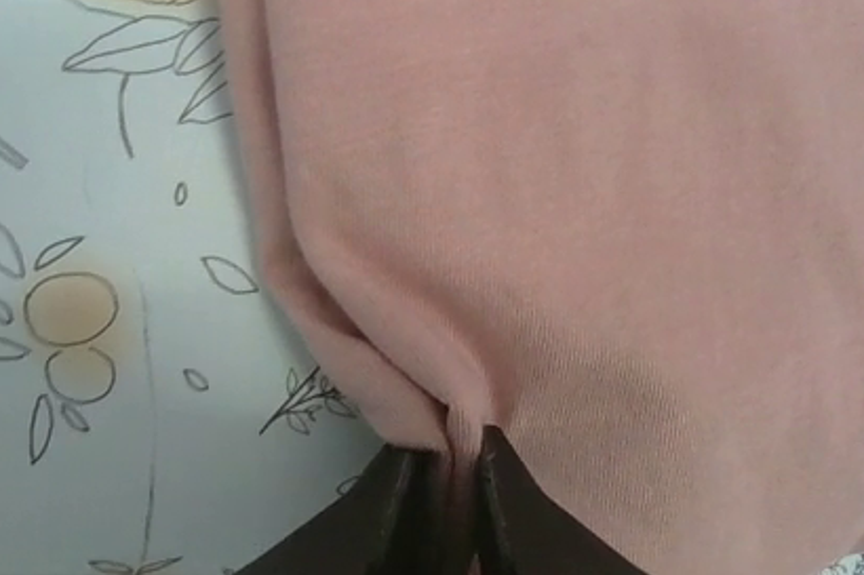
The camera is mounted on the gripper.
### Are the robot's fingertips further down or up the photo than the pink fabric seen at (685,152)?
Down.

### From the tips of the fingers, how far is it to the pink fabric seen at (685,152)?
Approx. 7.3 centimeters.

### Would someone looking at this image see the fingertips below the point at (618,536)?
No.

